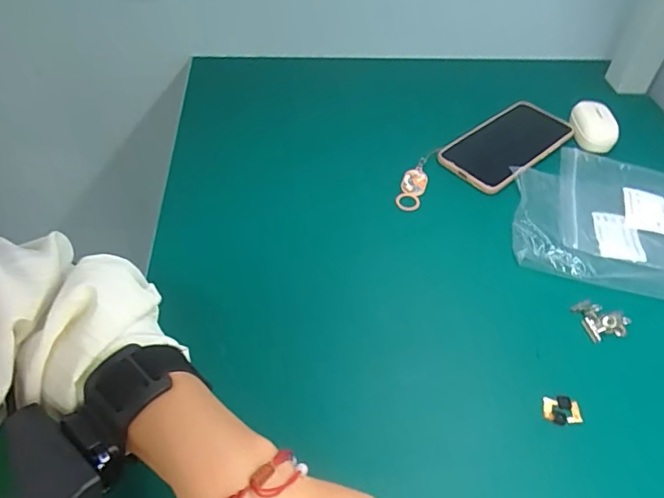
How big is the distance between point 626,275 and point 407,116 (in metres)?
0.261

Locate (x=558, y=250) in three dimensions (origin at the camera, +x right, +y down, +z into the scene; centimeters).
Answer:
(20.6, 0.1, 46.7)

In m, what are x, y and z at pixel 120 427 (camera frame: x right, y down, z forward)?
(-0.104, 0.088, 0.254)

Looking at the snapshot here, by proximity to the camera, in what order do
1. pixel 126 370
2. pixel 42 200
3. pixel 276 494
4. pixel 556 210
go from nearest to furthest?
pixel 276 494
pixel 126 370
pixel 556 210
pixel 42 200

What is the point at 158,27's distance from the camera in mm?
332

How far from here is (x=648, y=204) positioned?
516mm

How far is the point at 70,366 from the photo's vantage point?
26.8 cm

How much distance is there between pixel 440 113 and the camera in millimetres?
571

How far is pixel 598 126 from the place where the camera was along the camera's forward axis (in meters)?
0.572

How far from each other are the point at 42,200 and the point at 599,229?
2.278 ft

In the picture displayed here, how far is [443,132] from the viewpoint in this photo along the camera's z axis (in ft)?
1.843

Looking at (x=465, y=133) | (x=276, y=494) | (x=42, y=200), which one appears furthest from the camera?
(x=42, y=200)

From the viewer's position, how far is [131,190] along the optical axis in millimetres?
670

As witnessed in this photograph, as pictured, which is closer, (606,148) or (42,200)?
(606,148)

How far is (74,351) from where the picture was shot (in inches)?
10.60

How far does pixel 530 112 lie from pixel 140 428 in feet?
1.764

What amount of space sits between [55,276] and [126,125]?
322 millimetres

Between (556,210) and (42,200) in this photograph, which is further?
(42,200)

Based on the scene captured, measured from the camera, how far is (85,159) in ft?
2.086

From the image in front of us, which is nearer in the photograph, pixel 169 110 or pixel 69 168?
pixel 169 110

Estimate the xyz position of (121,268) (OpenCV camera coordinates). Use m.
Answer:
(-0.122, 0.011, 0.298)

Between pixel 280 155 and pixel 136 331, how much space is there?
13.38 inches

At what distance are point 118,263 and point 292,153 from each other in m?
0.317
